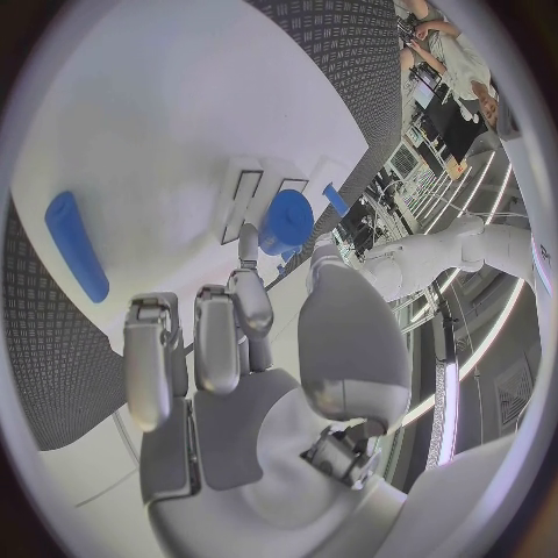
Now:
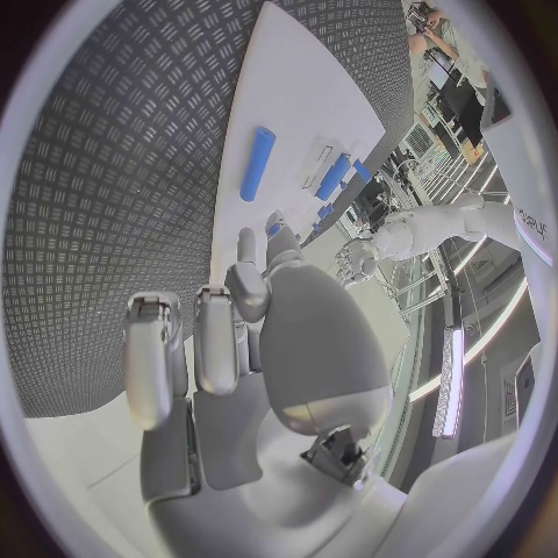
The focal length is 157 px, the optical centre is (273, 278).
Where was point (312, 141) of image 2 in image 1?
[218, 168]
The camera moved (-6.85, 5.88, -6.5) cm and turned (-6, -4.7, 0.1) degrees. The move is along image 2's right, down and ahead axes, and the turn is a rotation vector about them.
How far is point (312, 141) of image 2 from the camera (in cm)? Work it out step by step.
In image 1: (218, 168)
Lens distortion: too large to triangulate
Depth by eye ≈ 14.3 cm
